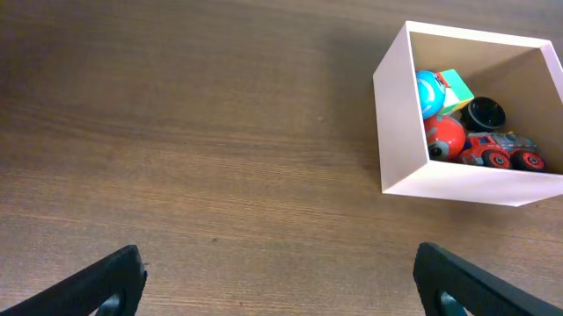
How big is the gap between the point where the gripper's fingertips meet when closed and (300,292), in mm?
236

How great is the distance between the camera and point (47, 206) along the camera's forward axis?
1.021 ft

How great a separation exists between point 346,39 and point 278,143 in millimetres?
221

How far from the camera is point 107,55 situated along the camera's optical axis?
1.309ft

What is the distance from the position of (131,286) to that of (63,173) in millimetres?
317

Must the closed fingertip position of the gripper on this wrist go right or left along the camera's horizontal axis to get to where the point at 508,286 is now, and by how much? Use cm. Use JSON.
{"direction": "right", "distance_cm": 5.2}

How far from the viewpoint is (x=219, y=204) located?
1.089ft

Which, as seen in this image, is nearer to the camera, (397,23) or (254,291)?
(254,291)

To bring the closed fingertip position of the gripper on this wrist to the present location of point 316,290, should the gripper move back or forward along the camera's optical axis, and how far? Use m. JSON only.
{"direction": "forward", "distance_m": 0.210}

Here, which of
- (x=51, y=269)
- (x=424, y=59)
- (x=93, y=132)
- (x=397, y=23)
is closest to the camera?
(x=51, y=269)

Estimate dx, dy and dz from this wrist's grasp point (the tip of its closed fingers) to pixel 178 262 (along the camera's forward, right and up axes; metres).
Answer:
(0.207, -0.110, -0.078)

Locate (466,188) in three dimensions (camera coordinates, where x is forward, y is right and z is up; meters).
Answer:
(0.321, 0.208, -0.034)

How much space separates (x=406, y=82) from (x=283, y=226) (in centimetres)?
21.6

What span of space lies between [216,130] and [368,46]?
0.279 metres

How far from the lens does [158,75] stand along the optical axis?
15.51 inches

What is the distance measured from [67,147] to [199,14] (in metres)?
0.271

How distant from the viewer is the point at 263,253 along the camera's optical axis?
315 mm

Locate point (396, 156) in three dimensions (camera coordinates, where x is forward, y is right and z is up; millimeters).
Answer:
(330, 131, 2)

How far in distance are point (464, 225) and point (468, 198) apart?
0.033 m

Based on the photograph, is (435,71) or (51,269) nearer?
(51,269)

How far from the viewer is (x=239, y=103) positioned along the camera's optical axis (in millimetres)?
390

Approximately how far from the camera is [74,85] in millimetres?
374

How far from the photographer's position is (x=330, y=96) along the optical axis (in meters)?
0.410

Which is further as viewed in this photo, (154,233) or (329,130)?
(329,130)

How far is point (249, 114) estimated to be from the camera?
0.384m

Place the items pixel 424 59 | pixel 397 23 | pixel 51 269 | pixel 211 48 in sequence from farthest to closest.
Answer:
1. pixel 397 23
2. pixel 211 48
3. pixel 424 59
4. pixel 51 269

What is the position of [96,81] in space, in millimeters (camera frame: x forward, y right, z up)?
(380, -251, 104)
